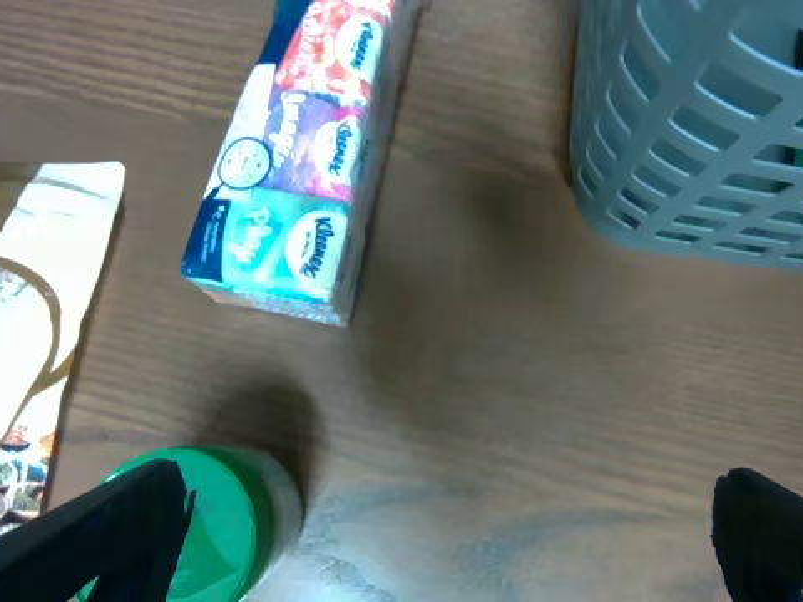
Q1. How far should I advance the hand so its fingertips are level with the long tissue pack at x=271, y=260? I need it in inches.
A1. The long tissue pack at x=271, y=260: 7in.

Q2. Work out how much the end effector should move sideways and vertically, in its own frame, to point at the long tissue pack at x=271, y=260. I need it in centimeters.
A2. Move the gripper 8cm to the left and 2cm down.

